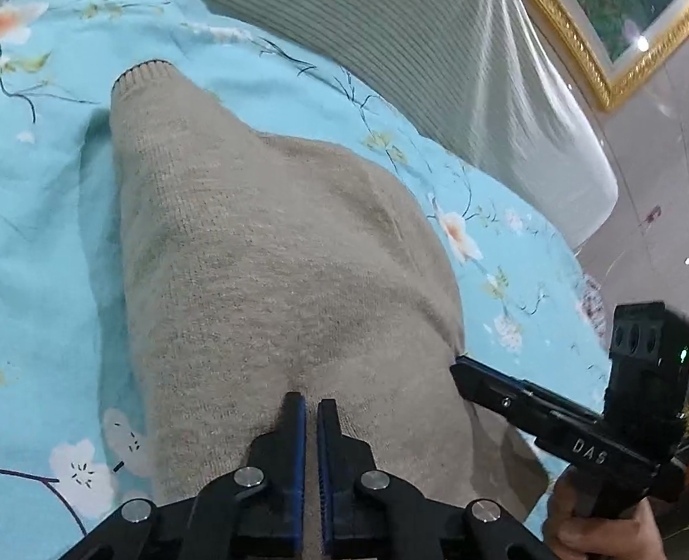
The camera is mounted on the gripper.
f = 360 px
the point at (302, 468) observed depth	8.1 centimeters
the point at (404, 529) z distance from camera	5.9 centimeters
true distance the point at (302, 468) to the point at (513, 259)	55.3 centimeters
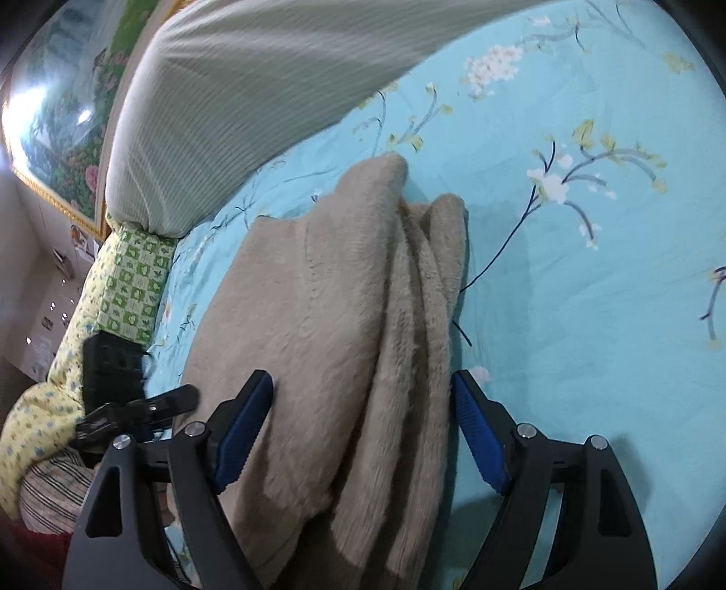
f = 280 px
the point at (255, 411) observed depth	9.2 centimeters
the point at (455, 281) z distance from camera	12.8 centimeters
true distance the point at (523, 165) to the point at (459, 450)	15.6 centimeters
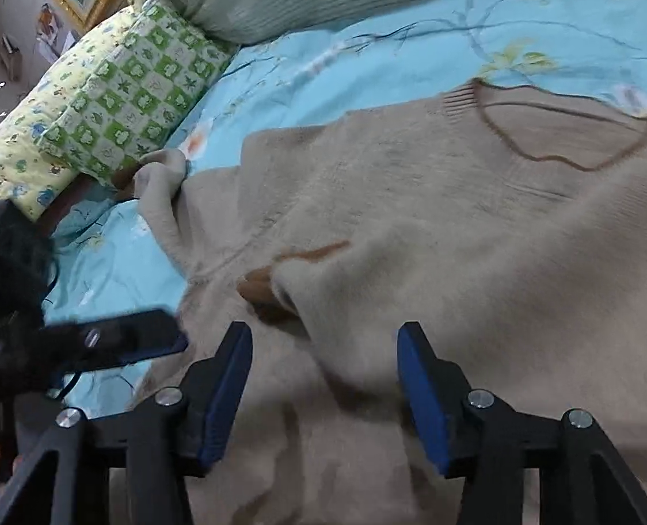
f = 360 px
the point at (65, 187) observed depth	49.4 centimeters
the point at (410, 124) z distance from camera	24.4 centimeters
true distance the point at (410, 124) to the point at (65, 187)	57.4 centimeters
